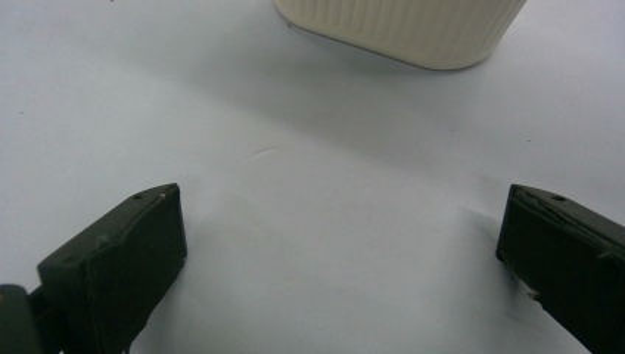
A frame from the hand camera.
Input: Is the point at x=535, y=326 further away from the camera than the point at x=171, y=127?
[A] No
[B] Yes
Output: [A] No
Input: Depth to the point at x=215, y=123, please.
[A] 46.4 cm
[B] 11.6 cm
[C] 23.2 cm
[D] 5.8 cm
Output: [B] 11.6 cm
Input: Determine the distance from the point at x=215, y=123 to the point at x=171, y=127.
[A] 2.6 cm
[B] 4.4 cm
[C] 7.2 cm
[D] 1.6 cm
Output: [D] 1.6 cm
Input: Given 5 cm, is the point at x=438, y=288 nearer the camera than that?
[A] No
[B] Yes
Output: [A] No
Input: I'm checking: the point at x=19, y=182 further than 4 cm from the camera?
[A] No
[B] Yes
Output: [B] Yes
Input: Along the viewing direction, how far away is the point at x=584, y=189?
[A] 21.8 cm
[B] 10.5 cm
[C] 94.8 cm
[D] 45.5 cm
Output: [B] 10.5 cm
